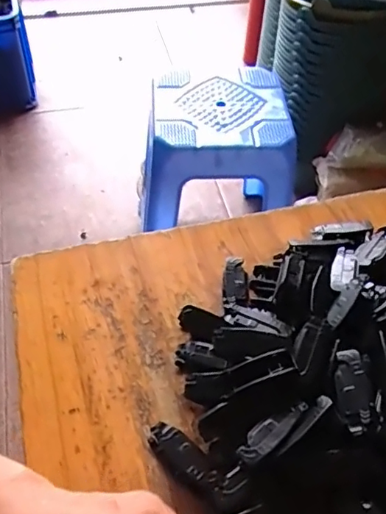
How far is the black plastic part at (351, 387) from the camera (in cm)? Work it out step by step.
Edge pixels: (349, 349), (358, 435)
Actual span ≈ 4.8 cm
Span in the image = √((358 - 349)² + (435 - 349)²) = 86 px
Focal length ≈ 530 px
Depth = focal length × actual span / span in the image = 530 × 4.8 / 86 = 29.6 cm
